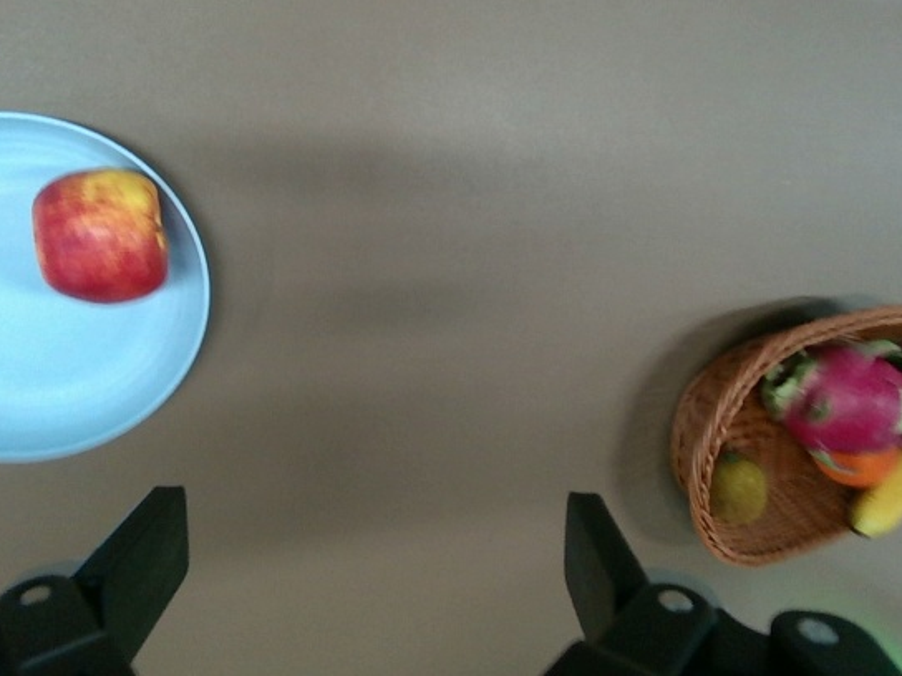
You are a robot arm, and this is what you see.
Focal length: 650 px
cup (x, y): not found
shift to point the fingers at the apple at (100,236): left: 15.1 cm and up: 7.3 cm
